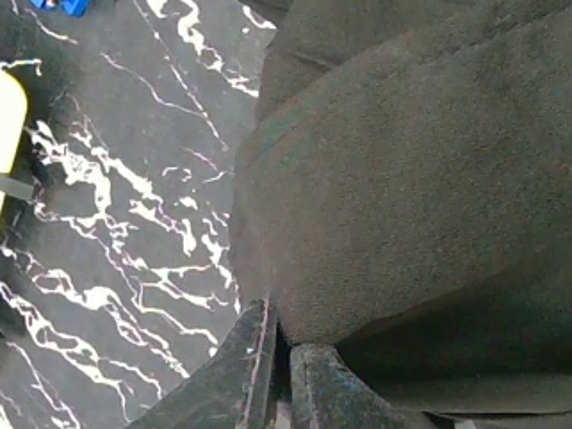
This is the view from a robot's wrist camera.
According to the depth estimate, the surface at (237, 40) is 0.404m from the camera.
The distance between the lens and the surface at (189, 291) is 0.461m.
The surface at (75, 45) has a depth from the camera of 0.472m.
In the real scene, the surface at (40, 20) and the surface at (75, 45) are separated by 0.037m, point to point.
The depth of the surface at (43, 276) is 0.534m.
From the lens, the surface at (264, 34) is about 0.393m away.
